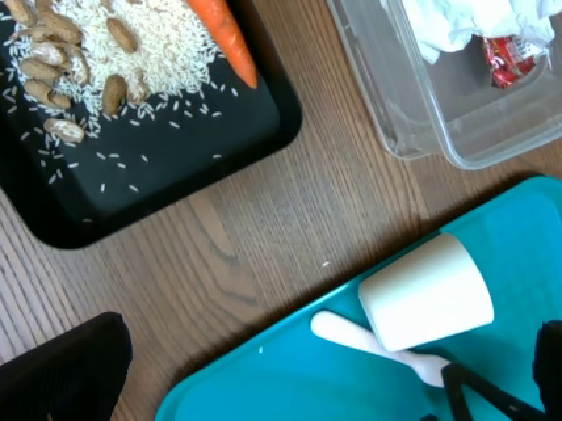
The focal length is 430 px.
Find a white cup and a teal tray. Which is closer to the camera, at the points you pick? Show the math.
White cup: at (424, 297), depth ~ 31.9 cm
Teal tray: at (289, 377), depth ~ 35.6 cm
Depths: 31.9 < 35.6
Answer: white cup
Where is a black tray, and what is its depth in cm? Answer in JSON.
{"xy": [198, 152], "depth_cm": 31.6}
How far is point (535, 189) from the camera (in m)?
0.392
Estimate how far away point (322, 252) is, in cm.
35.2
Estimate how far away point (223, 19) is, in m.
0.287
